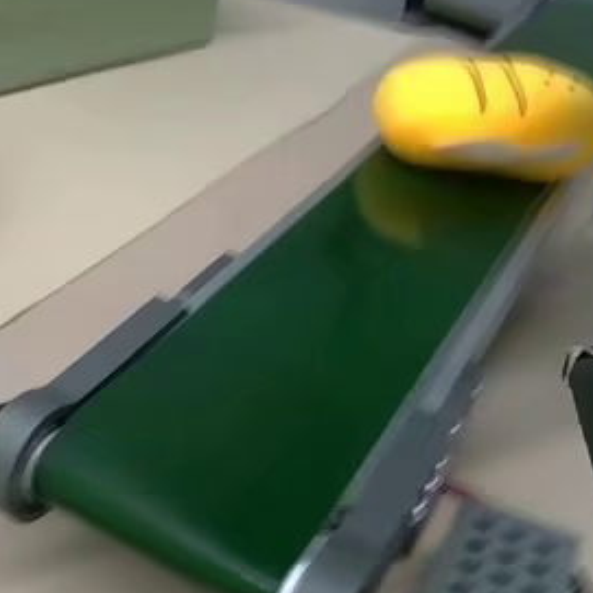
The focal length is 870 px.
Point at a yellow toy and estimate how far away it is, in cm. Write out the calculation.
Pixel: (489, 114)
Edge pixels: (484, 173), (500, 56)
Apparent span = sqrt((500 - 484)^2 + (173 - 56)^2) = 118 px
True span ≈ 5.0 cm
Depth = focal length * true span / apparent span = 870 * 5.0 / 118 = 36.9 cm
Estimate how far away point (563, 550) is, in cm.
25.3
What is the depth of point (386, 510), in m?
0.217
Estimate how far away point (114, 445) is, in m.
0.236
